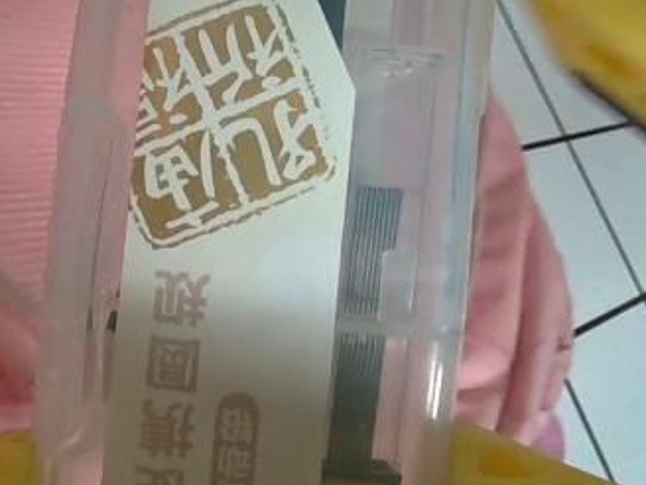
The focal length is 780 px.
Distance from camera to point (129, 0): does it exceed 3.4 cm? yes
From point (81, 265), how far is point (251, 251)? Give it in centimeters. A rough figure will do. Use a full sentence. As the crow flies, point (81, 265) to point (251, 251) is 2 cm.
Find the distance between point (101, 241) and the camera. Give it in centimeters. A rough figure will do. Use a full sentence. In this image, the depth of point (101, 241) is roughly 8 cm.
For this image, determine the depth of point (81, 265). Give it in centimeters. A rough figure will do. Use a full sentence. Relative to the camera, point (81, 265) sits at a depth of 8 cm.
